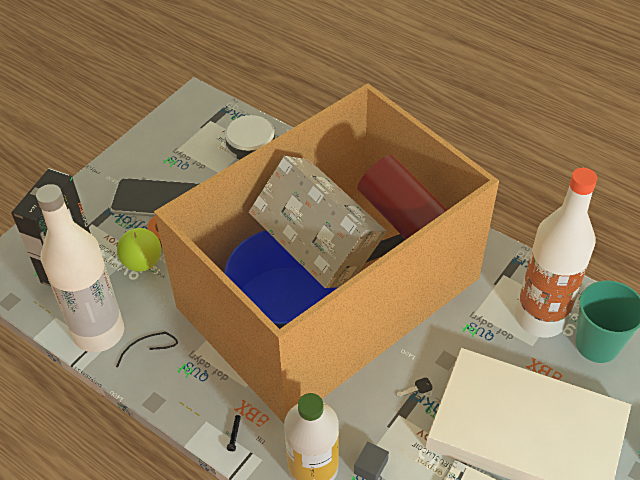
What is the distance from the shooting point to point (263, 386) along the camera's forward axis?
122.8 centimetres

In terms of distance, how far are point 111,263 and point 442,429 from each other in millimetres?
575

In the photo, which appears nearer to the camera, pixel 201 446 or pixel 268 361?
pixel 268 361

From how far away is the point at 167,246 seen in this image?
123.4 centimetres

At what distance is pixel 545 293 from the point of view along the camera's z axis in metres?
1.25

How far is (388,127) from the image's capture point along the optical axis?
1355 mm

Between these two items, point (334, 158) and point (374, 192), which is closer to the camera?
point (374, 192)

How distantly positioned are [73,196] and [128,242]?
106 mm

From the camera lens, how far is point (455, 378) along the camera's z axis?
1247 mm

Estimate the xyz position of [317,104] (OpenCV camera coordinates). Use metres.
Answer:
(-0.008, -0.417, 2.815)

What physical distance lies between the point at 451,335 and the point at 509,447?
0.673 ft

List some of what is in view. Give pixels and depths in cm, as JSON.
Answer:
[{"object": "bottle", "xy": [78, 276], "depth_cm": 118.5}, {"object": "mug", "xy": [399, 196], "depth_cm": 122.2}]

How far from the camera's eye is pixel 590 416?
1.21m

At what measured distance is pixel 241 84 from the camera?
9.440ft

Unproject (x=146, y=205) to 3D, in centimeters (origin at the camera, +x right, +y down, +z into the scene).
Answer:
(-28.2, -5.6, 148.7)

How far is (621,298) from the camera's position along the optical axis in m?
1.28

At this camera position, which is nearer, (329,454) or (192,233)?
(329,454)

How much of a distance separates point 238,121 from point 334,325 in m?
0.54
